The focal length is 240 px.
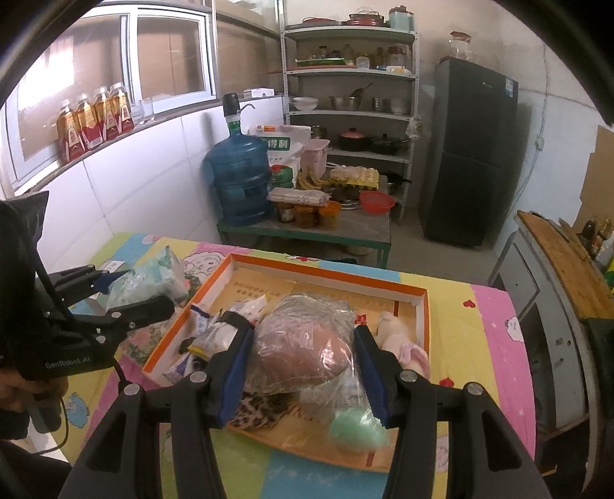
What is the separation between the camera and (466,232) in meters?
1.598

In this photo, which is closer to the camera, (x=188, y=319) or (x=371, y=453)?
(x=371, y=453)

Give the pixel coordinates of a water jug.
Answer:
[240,180]

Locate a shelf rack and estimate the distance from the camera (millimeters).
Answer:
(349,88), 1563 millimeters

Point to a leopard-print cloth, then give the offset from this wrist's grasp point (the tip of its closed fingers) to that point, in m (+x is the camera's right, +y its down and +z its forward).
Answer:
[261,413], offset (-0.042, 0.102, 0.063)

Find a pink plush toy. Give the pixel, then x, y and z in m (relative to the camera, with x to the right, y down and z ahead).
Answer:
(403, 342), at (0.094, 0.070, 0.202)

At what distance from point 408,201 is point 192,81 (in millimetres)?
2037

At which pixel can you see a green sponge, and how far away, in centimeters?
(359, 428), 16.0 centimeters

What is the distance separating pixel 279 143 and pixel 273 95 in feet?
1.948

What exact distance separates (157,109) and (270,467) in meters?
1.074

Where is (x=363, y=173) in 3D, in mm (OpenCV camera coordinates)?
(370, -589, 1347)

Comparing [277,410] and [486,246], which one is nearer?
[277,410]

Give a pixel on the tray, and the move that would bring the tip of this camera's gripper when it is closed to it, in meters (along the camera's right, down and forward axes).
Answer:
(330, 273), offset (0.035, -0.030, 0.194)

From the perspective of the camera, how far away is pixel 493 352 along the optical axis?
22.9 centimetres

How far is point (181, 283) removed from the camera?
16.1 centimetres

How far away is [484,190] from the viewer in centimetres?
133.6

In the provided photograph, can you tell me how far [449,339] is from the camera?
258mm

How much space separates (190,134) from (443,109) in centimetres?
160.8

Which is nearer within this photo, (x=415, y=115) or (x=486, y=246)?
(x=415, y=115)

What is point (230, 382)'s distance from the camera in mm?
78

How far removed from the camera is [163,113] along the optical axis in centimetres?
64.4

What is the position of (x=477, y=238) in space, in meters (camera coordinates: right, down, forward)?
(1.465, -0.255, 1.593)

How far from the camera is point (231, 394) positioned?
0.250 ft
